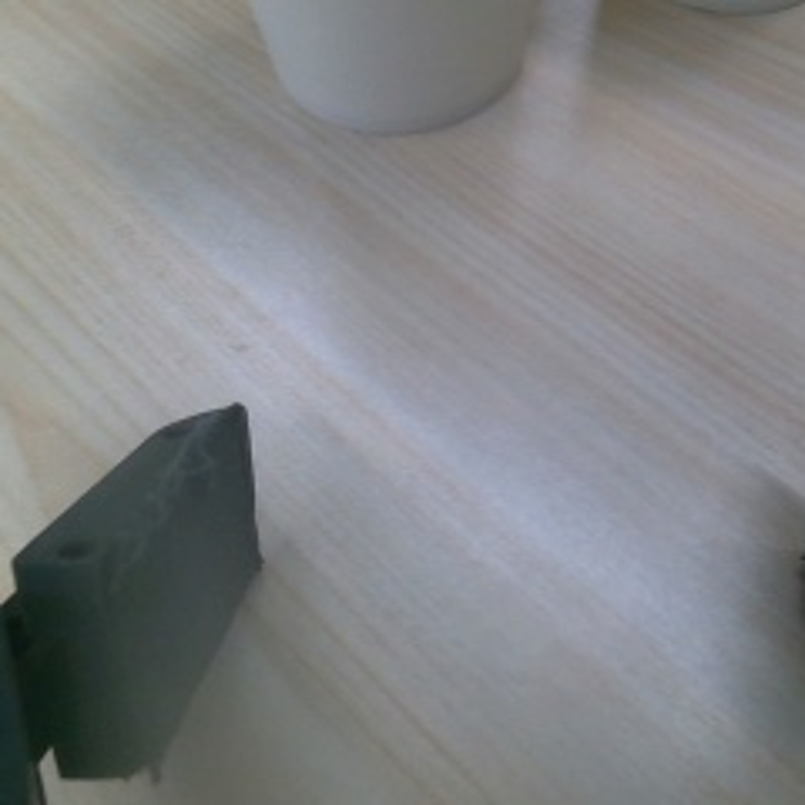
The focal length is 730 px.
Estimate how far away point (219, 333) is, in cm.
12.5
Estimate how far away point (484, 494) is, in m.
0.110
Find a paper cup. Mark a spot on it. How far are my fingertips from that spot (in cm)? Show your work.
Where the fingertips would meet: pixel (526, 444), depth ~ 11.2 cm
Paper cup: pixel (397, 58), depth ~ 13.4 cm
Forward = object depth - fingertip depth = 13.4 - 11.2 = 2.2 cm
Right of the fingertips ~ -2.2 cm
Down from the fingertips ~ -7.0 cm
Total distance = sqrt(forward**2 + right**2 + down**2) = sqrt(2.2**2 + (-2.2)**2 + (-7.0)**2) = 7.7 cm
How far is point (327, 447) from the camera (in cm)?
11.4
